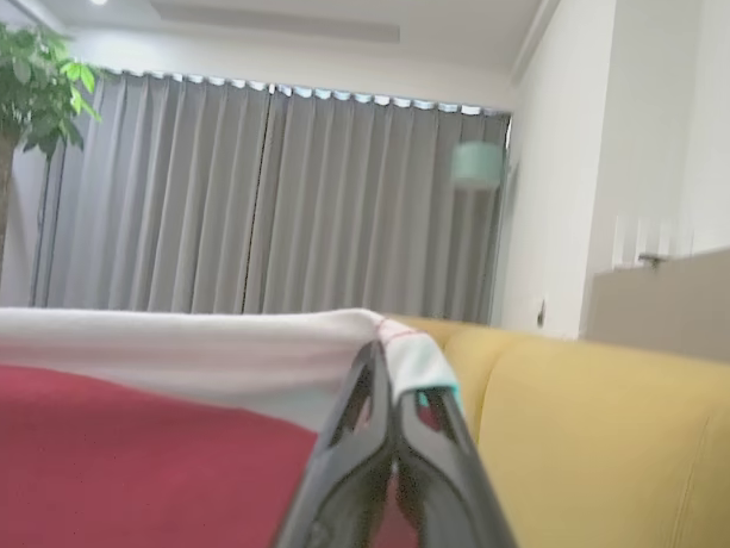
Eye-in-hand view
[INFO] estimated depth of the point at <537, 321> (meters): 2.35
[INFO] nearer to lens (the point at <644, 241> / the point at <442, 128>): point at <644, 241>
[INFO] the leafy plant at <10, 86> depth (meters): 3.01
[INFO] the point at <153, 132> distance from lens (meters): 3.97
